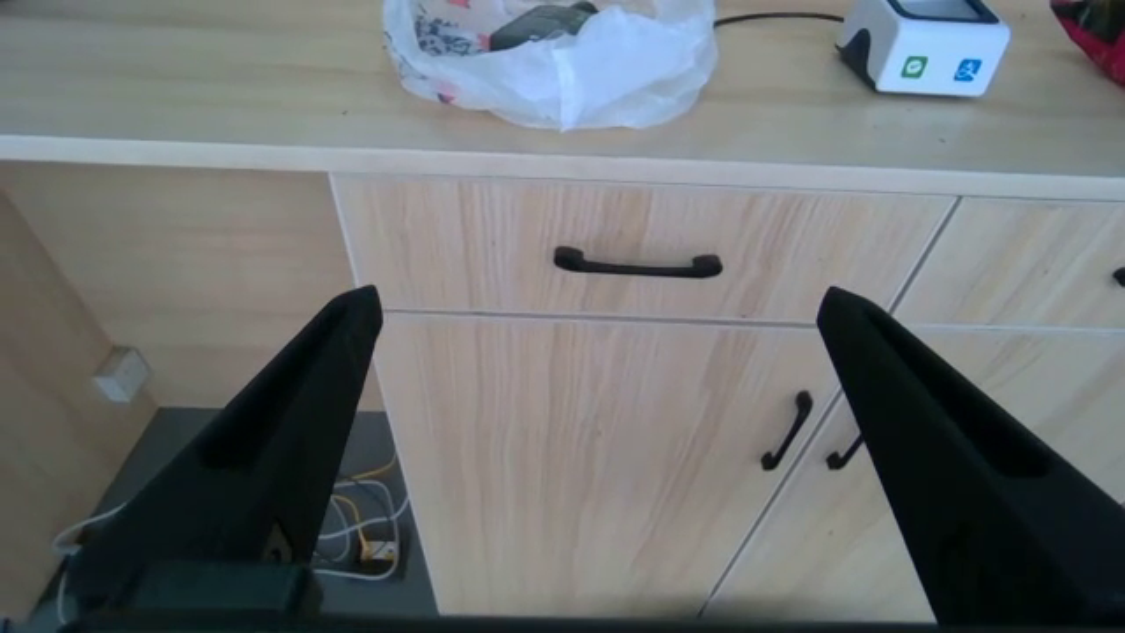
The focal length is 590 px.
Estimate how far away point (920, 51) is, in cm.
48.1
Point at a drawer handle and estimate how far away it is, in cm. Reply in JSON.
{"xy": [705, 269], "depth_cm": 45.5}
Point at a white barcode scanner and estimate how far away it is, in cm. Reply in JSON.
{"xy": [923, 46], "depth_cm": 47.9}
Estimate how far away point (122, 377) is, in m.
1.175
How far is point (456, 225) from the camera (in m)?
0.436
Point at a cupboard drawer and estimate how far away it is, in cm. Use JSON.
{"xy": [454, 238], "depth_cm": 44.4}
